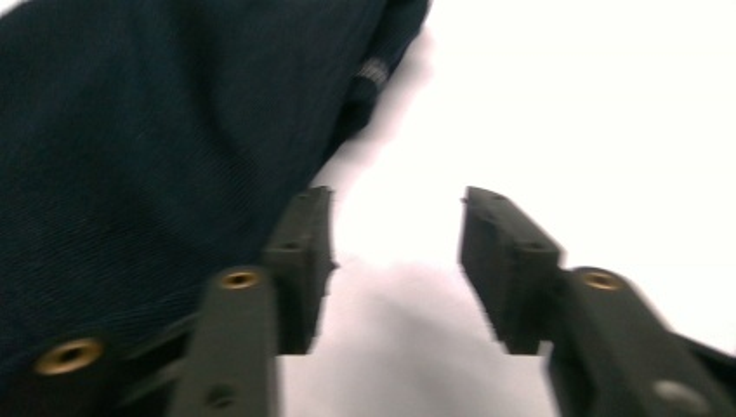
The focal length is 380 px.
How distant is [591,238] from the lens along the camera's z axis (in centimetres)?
14.0

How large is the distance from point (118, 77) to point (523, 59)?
21.5 cm

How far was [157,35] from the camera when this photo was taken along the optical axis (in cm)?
18.0

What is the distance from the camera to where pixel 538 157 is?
0.168 m

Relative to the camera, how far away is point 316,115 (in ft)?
0.542

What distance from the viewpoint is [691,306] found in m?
0.122

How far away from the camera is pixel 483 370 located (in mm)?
113

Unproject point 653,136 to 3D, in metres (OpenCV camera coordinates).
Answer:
(0.133, -0.033, 0.174)

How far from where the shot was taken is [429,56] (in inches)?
8.90

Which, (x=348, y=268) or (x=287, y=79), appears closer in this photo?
(x=348, y=268)

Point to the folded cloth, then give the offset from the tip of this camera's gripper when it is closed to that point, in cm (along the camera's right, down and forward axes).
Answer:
(164,148), offset (-9.6, -3.2, 4.9)

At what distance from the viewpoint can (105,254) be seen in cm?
13.1

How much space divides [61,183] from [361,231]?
0.399ft

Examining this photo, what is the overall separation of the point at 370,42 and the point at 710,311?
166 millimetres

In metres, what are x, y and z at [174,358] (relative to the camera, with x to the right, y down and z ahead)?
(-0.034, 0.027, 0.066)

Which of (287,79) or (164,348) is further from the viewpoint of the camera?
(287,79)

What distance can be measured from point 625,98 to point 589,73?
26 mm

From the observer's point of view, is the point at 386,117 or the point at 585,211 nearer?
the point at 585,211
